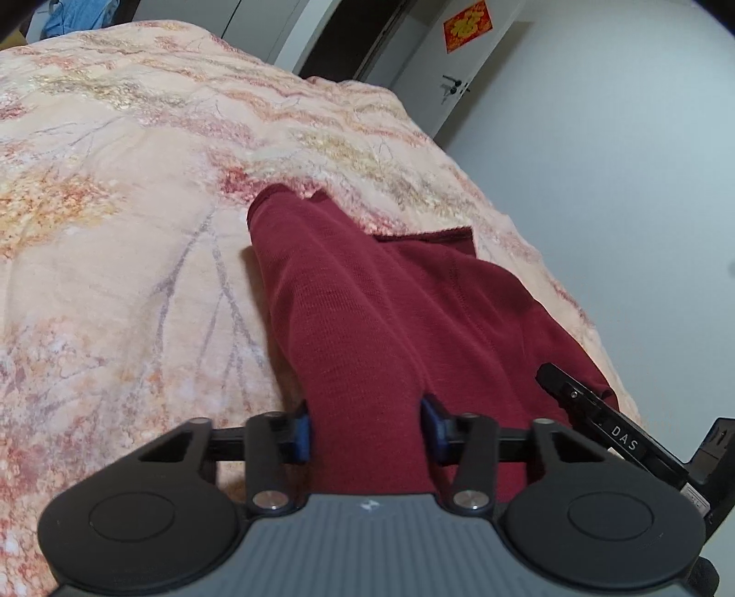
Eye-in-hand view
How far is the surface at <613, 380> beyond the surface at <395, 403> as seen from the camera? (Unit: centimetres) A rough figure will do. Just the number.
Answer: 29
How far is the surface at <395, 64> beyond the surface at <119, 192> as seen from the camera? (Unit: centimetres) A rough figure will do. Just the number.
Answer: 297
How far is the peach floral bedspread at <115, 220> beyond the surface at <361, 506> as seen from the camera? (Unit: centimetres) A rough figure will do. Just the number.
Answer: 12
How far is the surface at <499, 194> beyond the surface at <126, 139> as seen from the camera? (Unit: centimetres) A rough figure will do. Just the number.
Answer: 173
I want to know how far the surface at <395, 403> is from the peach floral bedspread at <115, 220>. (Unit: centimetres) A rough figure will do. Just the number.
Answer: 22
Say how far the surface at <119, 192> is from the surface at <613, 380>. (Unit: centimetres) A rough figure will do. Just the number.
Answer: 62
Measure the surface at <395, 64> to the surface at <126, 139>, straight line. (Unit: centimetres) A rough figure will do. Just the number.
Answer: 405
